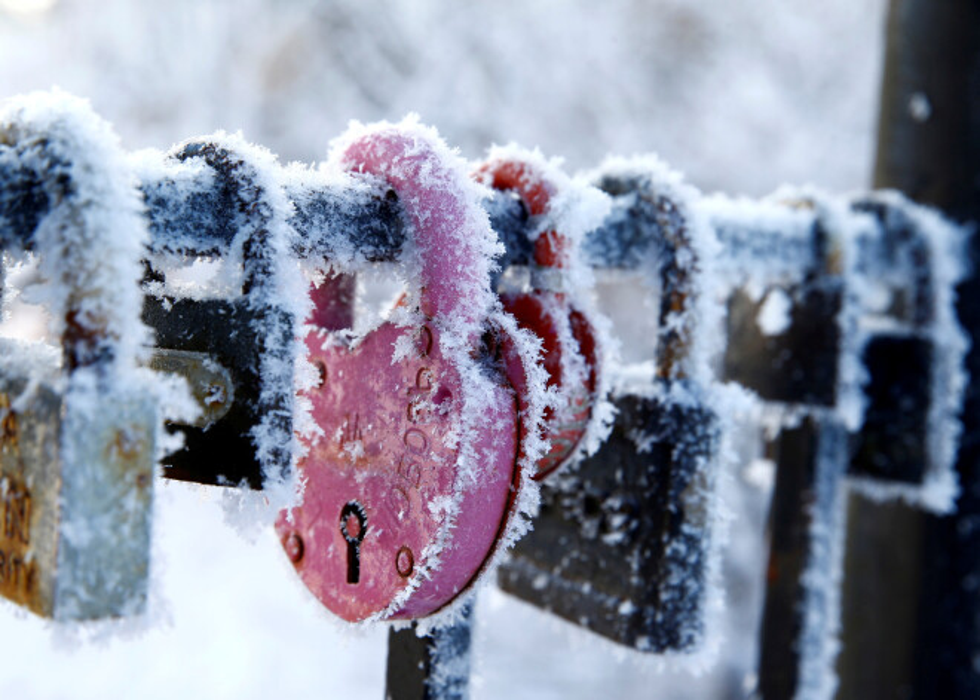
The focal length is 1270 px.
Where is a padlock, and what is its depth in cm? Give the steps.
Pixel: (419, 409)
Opposite edges: (397, 619), (437, 137)
Size in pixels = √((437 - 397)² + (619 - 137)²) = 484 px
Physical size ≈ 7.8 cm
Depth = focal length · physical size / size in pixels = 1270 · 7.8 / 484 = 20.5 cm
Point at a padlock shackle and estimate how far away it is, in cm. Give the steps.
Pixel: (667, 263)
Opposite edges: (645, 174), (689, 373)
Size in pixels = √((689 - 645)² + (373 - 174)²) = 204 px
Physical size ≈ 4.2 cm
Depth = focal length · physical size / size in pixels = 1270 · 4.2 / 204 = 26.1 cm
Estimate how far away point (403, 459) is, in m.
0.207
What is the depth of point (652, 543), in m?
0.256
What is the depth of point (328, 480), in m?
0.221
